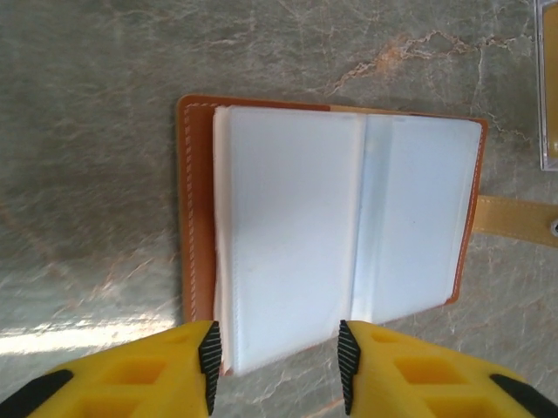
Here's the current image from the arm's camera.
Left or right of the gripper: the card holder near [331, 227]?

right

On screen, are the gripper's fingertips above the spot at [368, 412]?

yes

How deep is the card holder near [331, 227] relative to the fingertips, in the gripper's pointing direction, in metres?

approximately 0.054 metres

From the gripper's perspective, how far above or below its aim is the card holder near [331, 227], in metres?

up: 0.005 metres

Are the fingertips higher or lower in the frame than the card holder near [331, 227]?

lower

